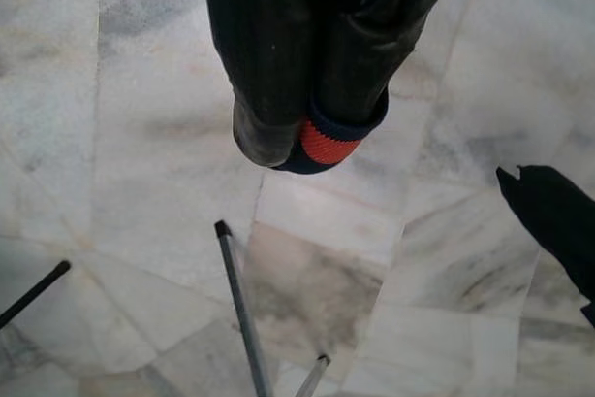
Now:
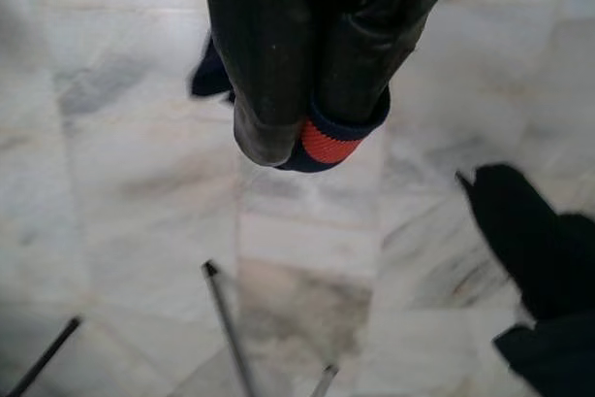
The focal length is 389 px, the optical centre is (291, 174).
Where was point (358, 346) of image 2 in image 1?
[355, 338]
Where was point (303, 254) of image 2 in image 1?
[321, 229]
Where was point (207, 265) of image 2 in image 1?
[219, 225]
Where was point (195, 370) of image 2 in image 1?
[181, 339]
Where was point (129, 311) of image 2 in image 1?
[124, 262]
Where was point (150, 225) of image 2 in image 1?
[167, 171]
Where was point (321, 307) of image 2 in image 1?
[327, 289]
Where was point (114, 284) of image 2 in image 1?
[115, 231]
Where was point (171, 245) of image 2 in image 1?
[184, 196]
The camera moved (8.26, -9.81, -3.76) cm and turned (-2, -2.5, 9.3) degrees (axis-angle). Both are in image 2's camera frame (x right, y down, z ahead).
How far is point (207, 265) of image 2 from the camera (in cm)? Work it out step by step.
In image 1: (219, 225)
Lens distortion: small
Without the rotation = (219, 225) rotated by (2, 2.5, -9.3) degrees = (245, 220)
Disparity in y = 220 − 265 = -45 px
Pixels from centre = 220 − 174 = 46 px
Depth = (focal length × move down − pixels from centre × move ahead) ÷ disparity = (389 × (-9.81) − 46 × (-3.76)) ÷ (-45) = (-3816.09 − (-172.96)) ÷ (-45) = -3643.13 ÷ (-45) = 81.0 cm
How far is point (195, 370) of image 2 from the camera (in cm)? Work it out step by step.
In image 1: (181, 339)
Lens distortion: small
Without the rotation = (181, 339) rotated by (2, 2.5, -9.3) degrees = (227, 336)
Disparity in y = 336 − 370 = -34 px
Pixels from centre = 336 − 174 = 162 px
Depth = (focal length × move down − pixels from centre × move ahead) ÷ disparity = (389 × (-9.81) − 162 × (-3.76)) ÷ (-34) = (-3816.09 − (-609.12)) ÷ (-34) = -3206.97 ÷ (-34) = 94.3 cm
